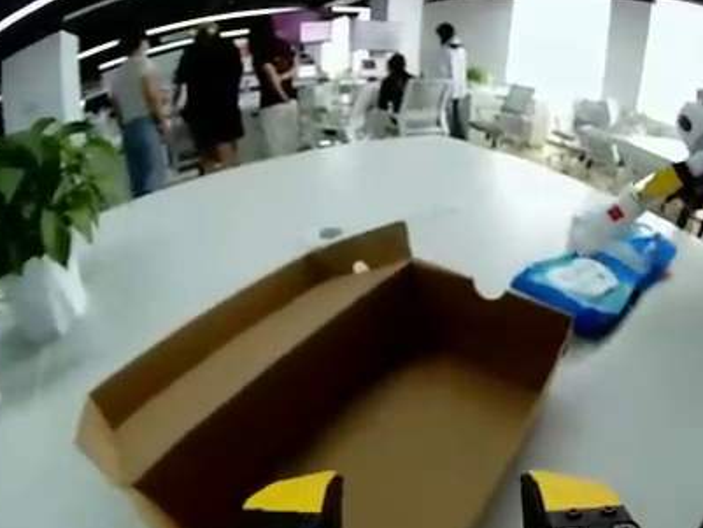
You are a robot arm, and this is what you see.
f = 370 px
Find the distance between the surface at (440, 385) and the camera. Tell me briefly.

It's 31 centimetres away.

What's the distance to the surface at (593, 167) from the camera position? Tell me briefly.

Maybe 321 centimetres.

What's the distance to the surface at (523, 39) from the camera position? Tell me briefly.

Somewhere near 443 centimetres.

